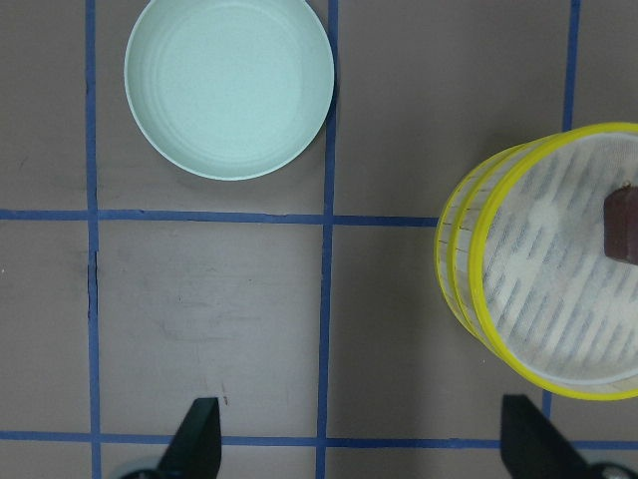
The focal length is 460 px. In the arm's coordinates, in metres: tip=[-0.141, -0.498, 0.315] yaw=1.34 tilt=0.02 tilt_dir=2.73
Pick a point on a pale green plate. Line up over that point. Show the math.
Pale green plate: at (229, 79)
Spot straight below the gripper: (332, 270)
Gap right in the picture ≈ -0.102 m
Gap up in the picture ≈ 0.195 m
Picture right, in the arm's axes = (cos(yaw), sin(yaw)) = (cos(1.34), sin(1.34)) = (0.229, 0.973)
Picture up, in the arm's axes = (-sin(yaw), cos(yaw)) = (-0.973, 0.229)
Move = gap right * picture right + gap up * picture up = -0.102 * (0.229, 0.973) + 0.195 * (-0.973, 0.229) = (-0.213, -0.055) m
Goal = tip + move = (-0.141, -0.498) + (-0.213, -0.055) = (-0.354, -0.553) m
Length of the move = sqrt((-0.213)^2 + (-0.055)^2) = 0.220 m
Lined up before the move (within 0.02 m)? 0.220 >= 0.02, so no
